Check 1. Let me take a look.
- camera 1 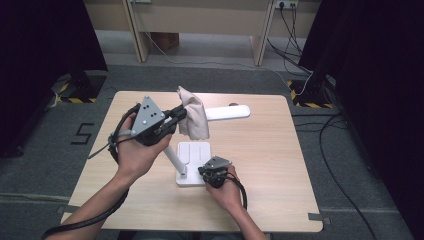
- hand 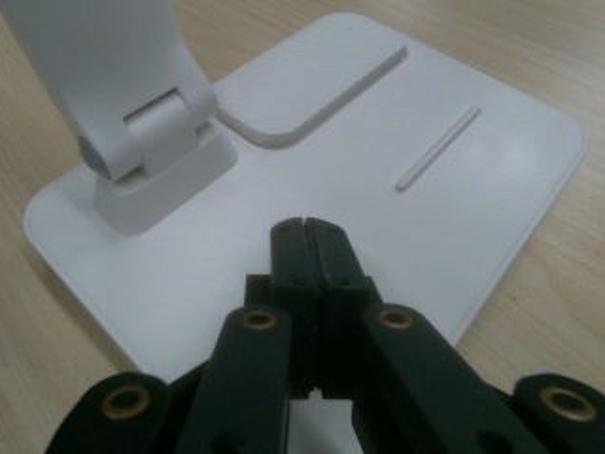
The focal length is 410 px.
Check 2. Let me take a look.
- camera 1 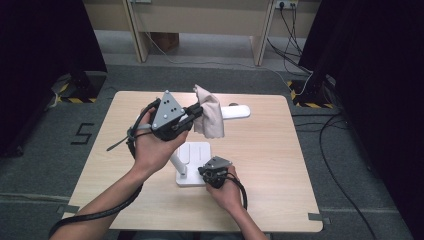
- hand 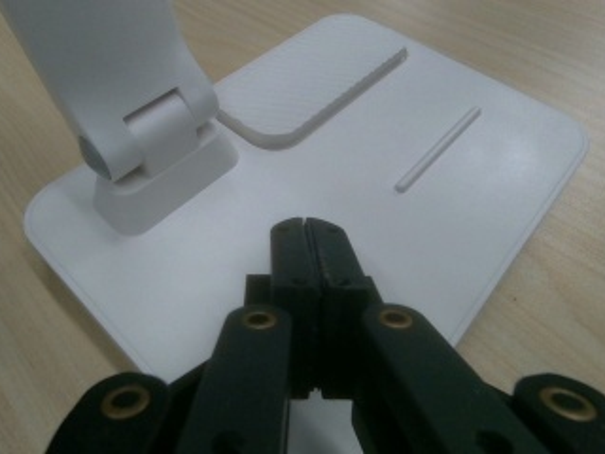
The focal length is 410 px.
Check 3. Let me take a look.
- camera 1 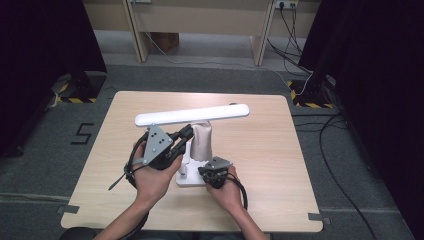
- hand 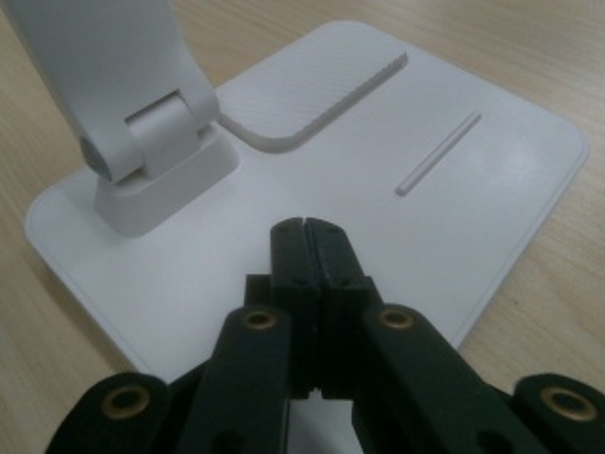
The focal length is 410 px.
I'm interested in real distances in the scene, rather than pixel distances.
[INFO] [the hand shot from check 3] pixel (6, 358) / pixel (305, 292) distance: 0.095 meters.
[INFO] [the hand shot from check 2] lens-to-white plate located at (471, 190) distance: 0.139 meters.
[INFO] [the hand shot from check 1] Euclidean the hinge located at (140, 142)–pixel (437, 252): 0.088 meters.
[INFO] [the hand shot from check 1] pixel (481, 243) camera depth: 0.127 meters.
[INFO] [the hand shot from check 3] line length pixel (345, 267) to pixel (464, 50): 0.187 meters.
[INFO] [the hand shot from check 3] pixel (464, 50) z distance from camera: 0.221 meters.
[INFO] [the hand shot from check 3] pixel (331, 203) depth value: 0.131 meters.
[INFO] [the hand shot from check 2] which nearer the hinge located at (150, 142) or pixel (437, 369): Pixel (437, 369).
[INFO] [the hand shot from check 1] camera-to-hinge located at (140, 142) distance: 0.103 meters.
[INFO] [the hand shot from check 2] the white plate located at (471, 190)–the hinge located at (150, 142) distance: 0.101 meters.
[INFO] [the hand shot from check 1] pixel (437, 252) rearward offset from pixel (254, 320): 0.053 meters.
